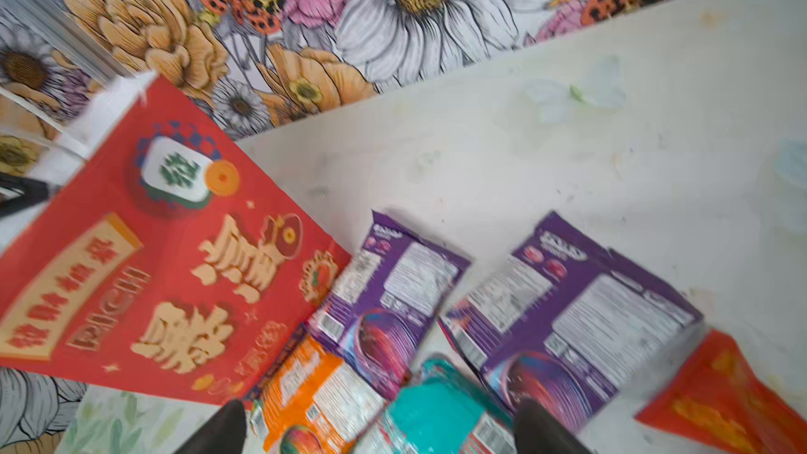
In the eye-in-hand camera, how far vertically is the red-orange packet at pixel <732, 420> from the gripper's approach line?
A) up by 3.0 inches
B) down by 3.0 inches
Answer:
B)
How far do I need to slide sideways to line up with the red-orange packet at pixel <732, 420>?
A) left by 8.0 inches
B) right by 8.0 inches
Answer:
B)
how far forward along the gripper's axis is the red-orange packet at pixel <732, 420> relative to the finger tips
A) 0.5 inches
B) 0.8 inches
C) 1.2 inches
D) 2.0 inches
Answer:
D)
